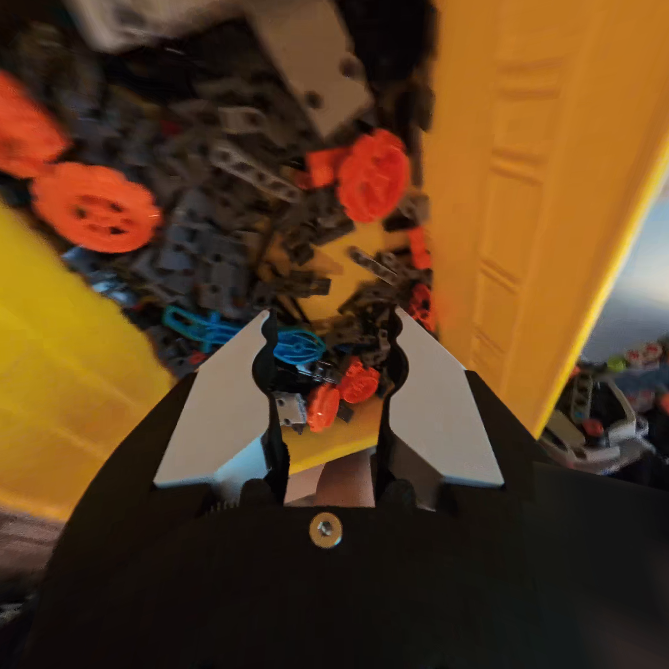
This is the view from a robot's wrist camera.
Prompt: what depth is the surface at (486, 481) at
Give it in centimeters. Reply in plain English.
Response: The surface at (486, 481) is at a depth of 6.1 centimeters.

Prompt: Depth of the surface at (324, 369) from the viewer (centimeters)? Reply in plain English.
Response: The estimated depth of the surface at (324, 369) from the camera is 20.6 centimeters.

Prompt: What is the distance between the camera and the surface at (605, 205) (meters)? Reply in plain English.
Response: The depth of the surface at (605, 205) is 0.078 meters.

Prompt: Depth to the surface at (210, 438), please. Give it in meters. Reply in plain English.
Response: The range from the camera to the surface at (210, 438) is 0.071 meters.

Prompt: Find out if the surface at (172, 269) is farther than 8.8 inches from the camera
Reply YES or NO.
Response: NO

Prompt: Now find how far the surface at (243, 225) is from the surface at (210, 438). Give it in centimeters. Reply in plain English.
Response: The estimated distance from the surface at (243, 225) to the surface at (210, 438) is 10.9 centimeters.

